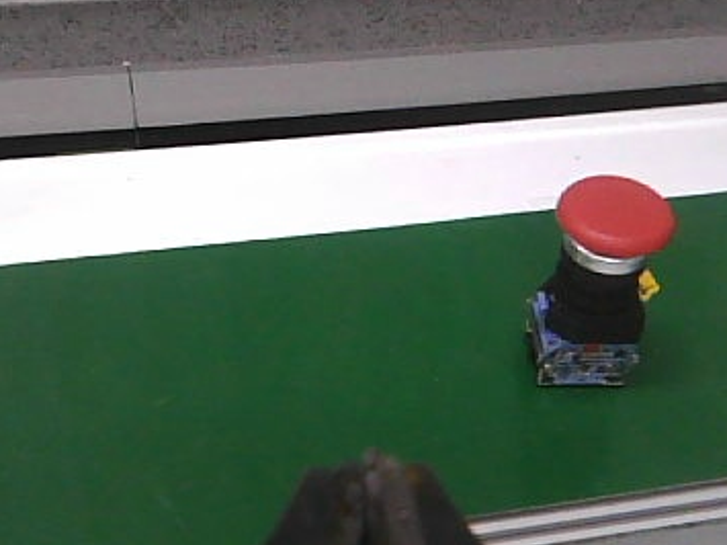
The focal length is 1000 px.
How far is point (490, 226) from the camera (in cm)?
43.6
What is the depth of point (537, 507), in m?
0.33
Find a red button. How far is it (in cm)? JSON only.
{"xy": [609, 214], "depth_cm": 33.4}
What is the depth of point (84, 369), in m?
0.37
